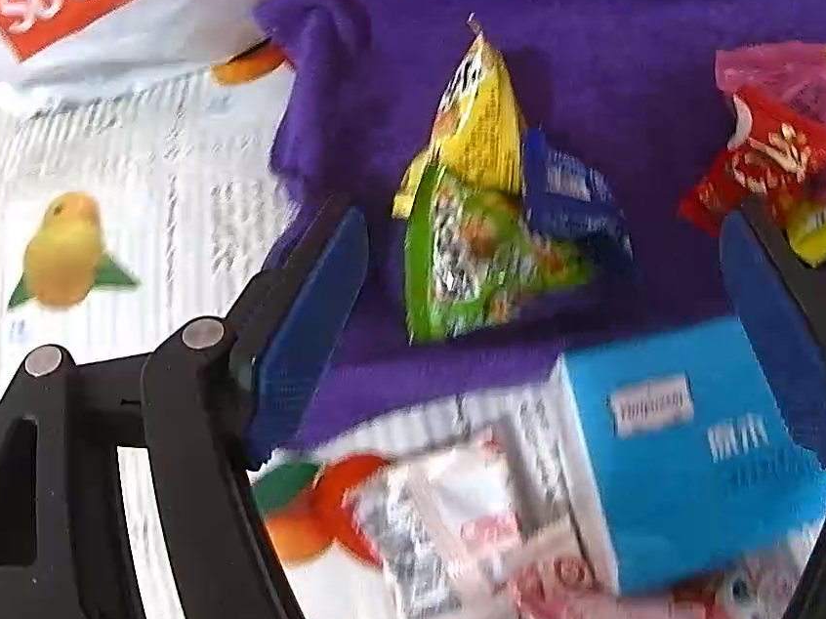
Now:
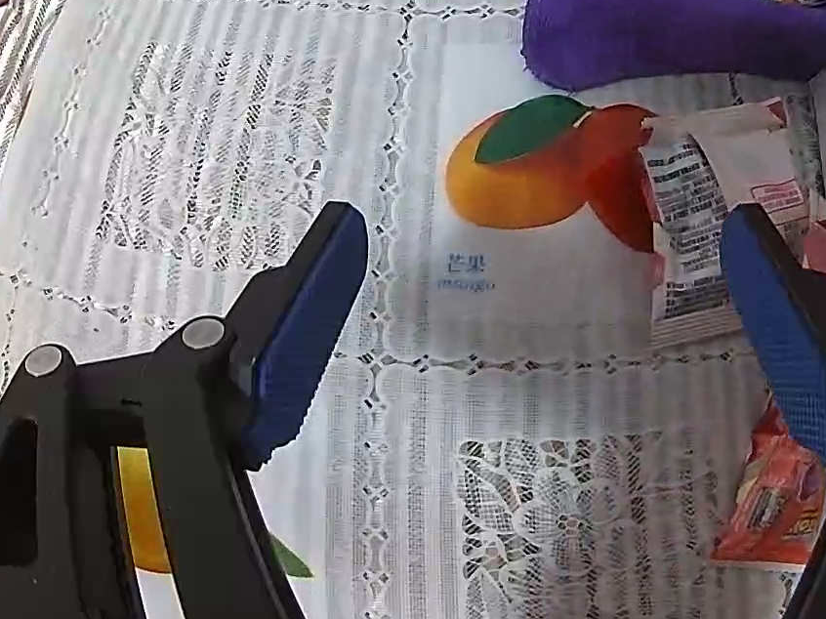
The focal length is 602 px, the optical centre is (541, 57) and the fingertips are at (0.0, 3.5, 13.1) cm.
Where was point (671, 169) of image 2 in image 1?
[388, 520]
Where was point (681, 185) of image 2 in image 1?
[399, 532]
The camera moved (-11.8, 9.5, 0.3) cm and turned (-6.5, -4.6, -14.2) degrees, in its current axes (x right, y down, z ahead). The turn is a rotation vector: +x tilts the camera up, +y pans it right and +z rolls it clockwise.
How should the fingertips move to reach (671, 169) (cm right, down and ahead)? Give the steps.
Match in image 1: (388, 520)
Lens distortion: too large to triangulate
Estimated depth ≈ 18.1 cm
Right of the camera ≈ 4.0 cm
Down from the camera ≈ 3.5 cm
Offset = (right, down, depth) - fingertips = (4.0, 3.5, 18.1) - (0.0, 3.5, 13.1) = (4.0, 0.0, 5.0) cm
Between the fingers? no
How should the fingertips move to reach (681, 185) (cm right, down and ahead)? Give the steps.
Match in image 1: (399, 532)
Lens distortion: too large to triangulate
Estimated depth ≈ 17.9 cm
Right of the camera ≈ 4.3 cm
Down from the camera ≈ 4.0 cm
Offset = (right, down, depth) - fingertips = (4.3, 4.0, 17.9) - (0.0, 3.5, 13.1) = (4.3, 0.5, 4.8) cm
Between the fingers? no
